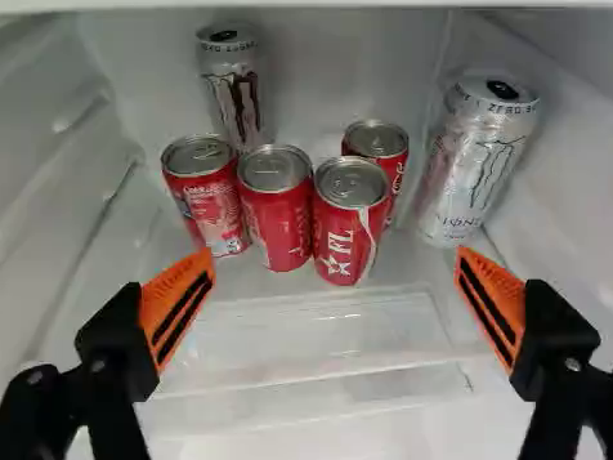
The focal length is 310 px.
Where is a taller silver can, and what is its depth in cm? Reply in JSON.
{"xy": [475, 159], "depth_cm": 22.6}
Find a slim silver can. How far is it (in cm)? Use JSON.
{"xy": [232, 89], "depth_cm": 27.7}
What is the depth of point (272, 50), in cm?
32.2
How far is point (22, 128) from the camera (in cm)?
22.3
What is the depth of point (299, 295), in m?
0.442
